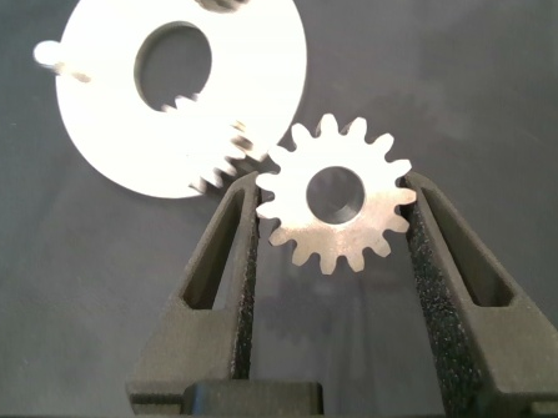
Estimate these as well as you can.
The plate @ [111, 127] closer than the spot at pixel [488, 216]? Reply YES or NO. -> NO.
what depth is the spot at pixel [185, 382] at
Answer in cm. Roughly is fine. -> Approx. 7 cm.
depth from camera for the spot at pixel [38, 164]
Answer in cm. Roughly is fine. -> Approx. 24 cm.
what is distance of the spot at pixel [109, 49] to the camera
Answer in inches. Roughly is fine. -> Approx. 9 in.
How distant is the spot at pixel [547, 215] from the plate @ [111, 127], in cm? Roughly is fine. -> Approx. 22 cm.
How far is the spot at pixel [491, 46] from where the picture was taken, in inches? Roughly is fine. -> Approx. 7 in.
